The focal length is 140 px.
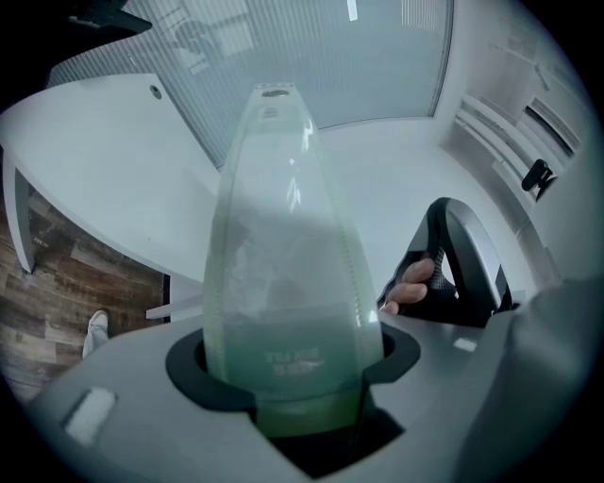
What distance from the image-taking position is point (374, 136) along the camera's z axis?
76.2cm

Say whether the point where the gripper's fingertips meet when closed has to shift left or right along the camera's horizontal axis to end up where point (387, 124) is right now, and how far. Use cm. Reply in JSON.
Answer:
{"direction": "right", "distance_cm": 55.6}

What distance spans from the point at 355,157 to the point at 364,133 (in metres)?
0.167

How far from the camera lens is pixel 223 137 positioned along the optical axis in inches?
21.43

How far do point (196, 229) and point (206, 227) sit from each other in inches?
2.07

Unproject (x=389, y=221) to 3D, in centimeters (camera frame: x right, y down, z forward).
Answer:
(47.8, -9.9, 69.7)

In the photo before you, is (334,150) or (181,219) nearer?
(181,219)

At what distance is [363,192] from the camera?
788mm

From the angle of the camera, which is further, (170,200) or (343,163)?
(343,163)

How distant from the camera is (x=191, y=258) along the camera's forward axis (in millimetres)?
313

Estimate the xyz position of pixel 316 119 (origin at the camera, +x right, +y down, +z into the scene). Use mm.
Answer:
(81, -629, 611)

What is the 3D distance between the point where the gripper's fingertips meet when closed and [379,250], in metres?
0.671

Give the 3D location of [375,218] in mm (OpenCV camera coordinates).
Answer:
(403, -115, 721)

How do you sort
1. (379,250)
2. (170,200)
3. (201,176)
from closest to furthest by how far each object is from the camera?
(170,200)
(201,176)
(379,250)

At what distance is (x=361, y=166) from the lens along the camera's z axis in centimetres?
80.6

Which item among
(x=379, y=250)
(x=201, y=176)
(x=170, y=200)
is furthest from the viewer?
(x=379, y=250)

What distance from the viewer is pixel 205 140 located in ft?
1.697

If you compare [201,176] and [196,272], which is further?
[201,176]

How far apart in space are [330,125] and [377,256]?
74.5cm

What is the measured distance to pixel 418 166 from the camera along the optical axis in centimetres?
81.1

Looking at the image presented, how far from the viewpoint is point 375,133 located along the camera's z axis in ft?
2.437

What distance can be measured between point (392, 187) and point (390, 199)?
105 millimetres

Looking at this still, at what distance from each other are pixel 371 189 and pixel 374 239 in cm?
32.8

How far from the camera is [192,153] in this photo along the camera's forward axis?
1.465 ft

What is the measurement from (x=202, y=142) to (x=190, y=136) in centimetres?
7.9

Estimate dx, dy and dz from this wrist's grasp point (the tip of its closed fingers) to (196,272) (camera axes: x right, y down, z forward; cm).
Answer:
(-27.7, 3.1, 20.5)
